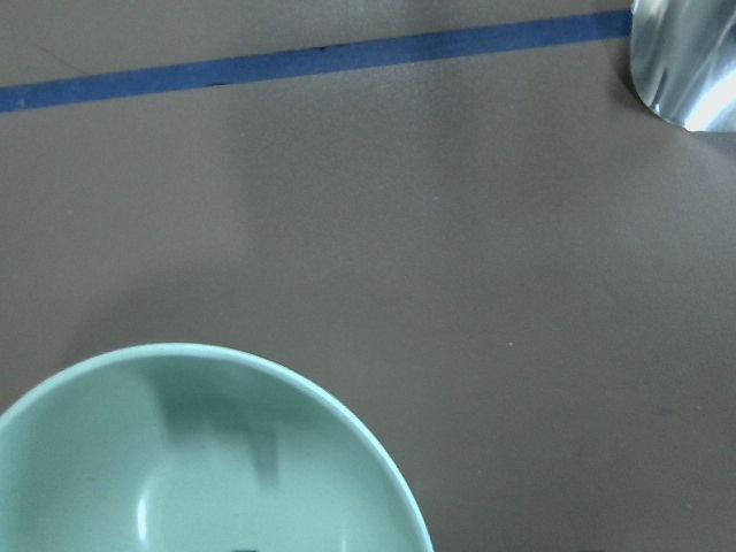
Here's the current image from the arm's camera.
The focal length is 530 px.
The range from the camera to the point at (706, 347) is 184 millimetres.
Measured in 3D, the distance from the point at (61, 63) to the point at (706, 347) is 261 millimetres.
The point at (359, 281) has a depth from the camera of 194 millimetres.
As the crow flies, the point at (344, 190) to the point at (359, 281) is 34 millimetres.
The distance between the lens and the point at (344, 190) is 196 millimetres.
